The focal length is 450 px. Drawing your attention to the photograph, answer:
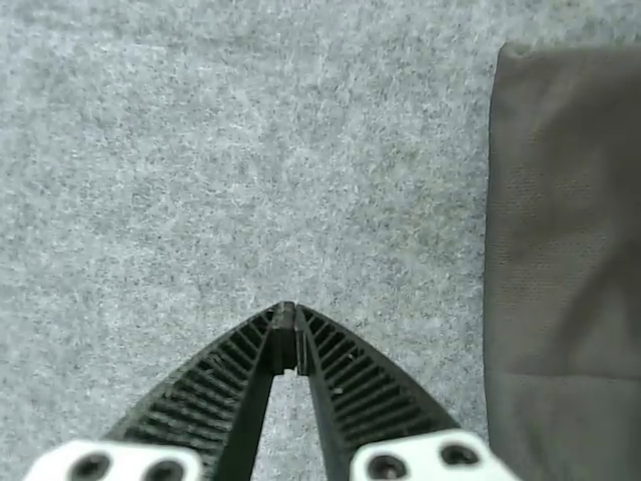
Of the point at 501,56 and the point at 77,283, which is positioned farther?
the point at 77,283

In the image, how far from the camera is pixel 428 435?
0.08m

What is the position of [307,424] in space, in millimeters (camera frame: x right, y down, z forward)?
(-1, 76, 186)

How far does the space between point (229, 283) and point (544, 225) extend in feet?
0.40

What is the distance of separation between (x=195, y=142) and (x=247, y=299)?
0.211 feet

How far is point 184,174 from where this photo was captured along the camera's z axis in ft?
0.59

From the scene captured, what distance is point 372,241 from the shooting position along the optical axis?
174mm

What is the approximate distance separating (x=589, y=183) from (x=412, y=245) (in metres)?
0.07

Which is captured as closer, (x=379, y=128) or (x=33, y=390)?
(x=379, y=128)

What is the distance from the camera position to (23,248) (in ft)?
0.62

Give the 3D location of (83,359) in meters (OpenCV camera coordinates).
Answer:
(-0.095, 0.052, 0.193)

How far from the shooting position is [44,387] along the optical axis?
0.646ft

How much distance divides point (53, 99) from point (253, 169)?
0.276 feet

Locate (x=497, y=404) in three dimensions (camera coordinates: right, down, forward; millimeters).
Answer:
(73, 65, 178)

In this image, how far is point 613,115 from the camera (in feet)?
0.53

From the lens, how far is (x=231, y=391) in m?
0.09

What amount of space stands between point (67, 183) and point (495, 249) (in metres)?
0.17

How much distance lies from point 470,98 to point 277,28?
0.07 meters

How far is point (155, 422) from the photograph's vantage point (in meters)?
0.08

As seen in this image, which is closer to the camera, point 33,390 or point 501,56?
point 501,56

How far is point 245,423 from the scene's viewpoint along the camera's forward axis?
9.3 cm
